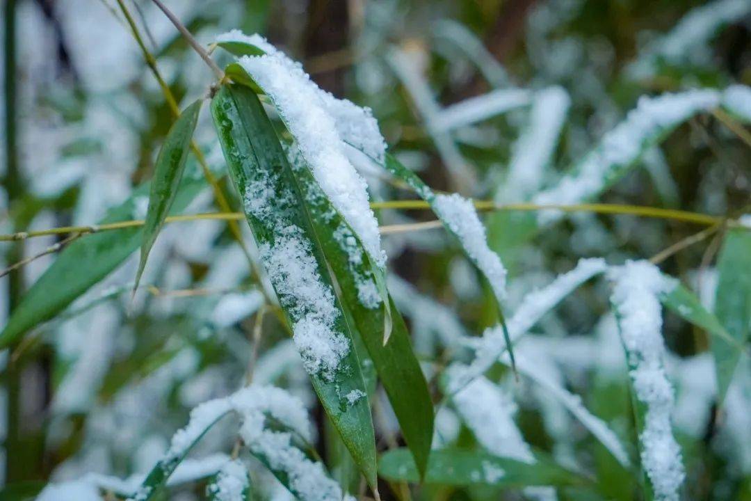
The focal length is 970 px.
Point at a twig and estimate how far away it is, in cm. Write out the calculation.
Pixel: (683, 244)
Edges: (649, 261), (721, 225)
Apparent span = sqrt((721 - 649)^2 + (261 - 225)^2) = 80 px
Physical span: about 2.8 cm
Distance = focal length * physical span / apparent span = 970 * 2.8 / 80 = 34.0 cm
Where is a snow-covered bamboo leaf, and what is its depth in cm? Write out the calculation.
Pixel: (296, 265)
Edges: (230, 85), (374, 484)
Apparent span = sqrt((374 - 230)^2 + (484 - 85)^2) = 424 px
Physical span: about 10.4 cm
Distance = focal length * physical span / apparent span = 970 * 10.4 / 424 = 23.8 cm
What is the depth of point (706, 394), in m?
0.458
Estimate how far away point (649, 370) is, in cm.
29.1
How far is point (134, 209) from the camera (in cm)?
32.5
